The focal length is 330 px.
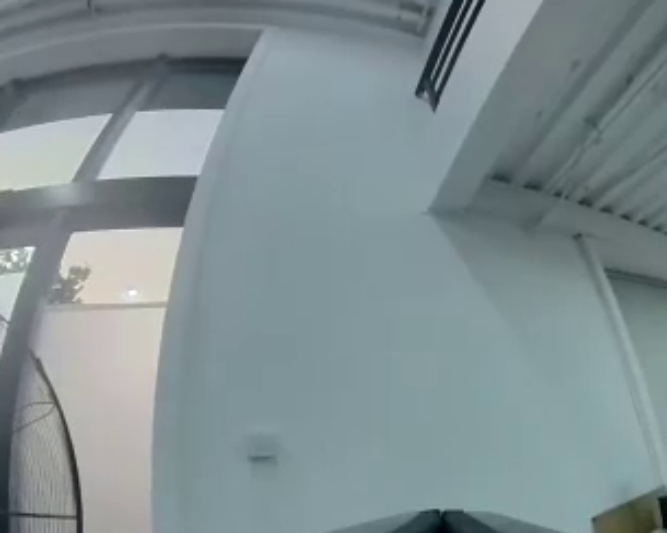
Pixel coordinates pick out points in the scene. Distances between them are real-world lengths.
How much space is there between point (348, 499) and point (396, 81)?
3.123 meters

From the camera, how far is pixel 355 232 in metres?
1.756

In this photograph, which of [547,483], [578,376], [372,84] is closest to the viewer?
[547,483]

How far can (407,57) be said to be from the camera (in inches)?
127.93

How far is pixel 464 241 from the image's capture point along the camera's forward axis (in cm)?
183.8

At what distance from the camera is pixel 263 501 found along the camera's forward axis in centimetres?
100.6

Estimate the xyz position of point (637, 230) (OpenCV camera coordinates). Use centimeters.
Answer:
(260.1, -49.2, 218.2)

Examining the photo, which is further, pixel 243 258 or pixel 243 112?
pixel 243 112

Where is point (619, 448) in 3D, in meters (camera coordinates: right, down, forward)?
(1.534, 0.950, 1.155)

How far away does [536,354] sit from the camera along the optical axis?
1.454m

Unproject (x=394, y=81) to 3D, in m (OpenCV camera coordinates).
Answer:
(0.453, -1.643, 2.845)

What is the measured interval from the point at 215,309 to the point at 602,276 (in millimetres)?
2414

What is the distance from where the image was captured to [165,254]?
201.3 cm

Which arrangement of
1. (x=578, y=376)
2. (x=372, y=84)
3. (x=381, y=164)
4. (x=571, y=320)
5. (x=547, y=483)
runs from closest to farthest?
(x=547, y=483) < (x=578, y=376) < (x=571, y=320) < (x=381, y=164) < (x=372, y=84)

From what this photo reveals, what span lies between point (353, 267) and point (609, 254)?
7.161 feet

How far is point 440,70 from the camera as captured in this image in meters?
2.392

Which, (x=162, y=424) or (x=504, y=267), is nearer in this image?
(x=162, y=424)

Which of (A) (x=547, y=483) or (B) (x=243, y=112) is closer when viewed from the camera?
(A) (x=547, y=483)

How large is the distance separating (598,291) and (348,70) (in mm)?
2690

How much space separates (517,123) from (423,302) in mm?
983

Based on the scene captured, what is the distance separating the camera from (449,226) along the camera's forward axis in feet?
6.205

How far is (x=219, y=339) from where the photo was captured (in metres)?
1.348

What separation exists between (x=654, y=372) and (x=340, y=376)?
2527 millimetres
